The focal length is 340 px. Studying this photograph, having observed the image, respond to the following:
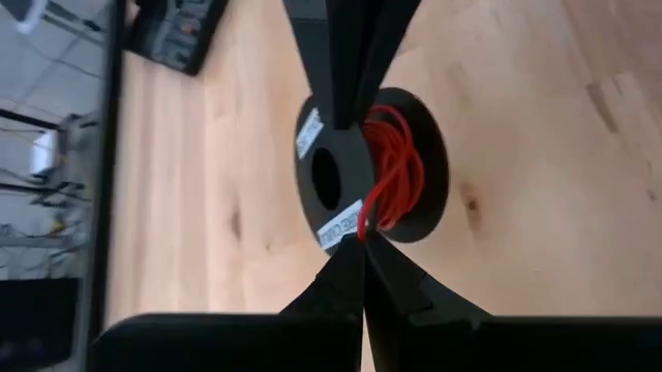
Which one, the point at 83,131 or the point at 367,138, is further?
the point at 83,131

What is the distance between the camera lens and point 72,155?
2.489m

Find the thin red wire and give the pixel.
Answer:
(398, 171)

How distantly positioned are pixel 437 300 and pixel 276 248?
21.3 cm

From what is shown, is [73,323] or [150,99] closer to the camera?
[150,99]

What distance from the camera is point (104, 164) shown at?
0.444 m

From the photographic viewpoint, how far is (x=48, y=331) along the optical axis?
1.850m

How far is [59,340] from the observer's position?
187.3 cm

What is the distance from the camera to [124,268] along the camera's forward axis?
388 millimetres

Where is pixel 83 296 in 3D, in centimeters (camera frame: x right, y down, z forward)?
(-29.7, 12.7, 39.2)

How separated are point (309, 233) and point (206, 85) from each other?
0.726 feet

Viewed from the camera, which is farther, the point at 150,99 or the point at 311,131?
the point at 150,99

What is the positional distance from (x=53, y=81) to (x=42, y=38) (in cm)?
45.1

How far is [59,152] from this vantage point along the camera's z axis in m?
2.361

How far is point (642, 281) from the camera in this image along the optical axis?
0.144 m

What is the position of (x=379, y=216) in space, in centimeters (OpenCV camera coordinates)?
(1.5, 0.9, 11.4)

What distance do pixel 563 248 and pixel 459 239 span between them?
0.049 metres

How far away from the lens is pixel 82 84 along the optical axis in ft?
9.238
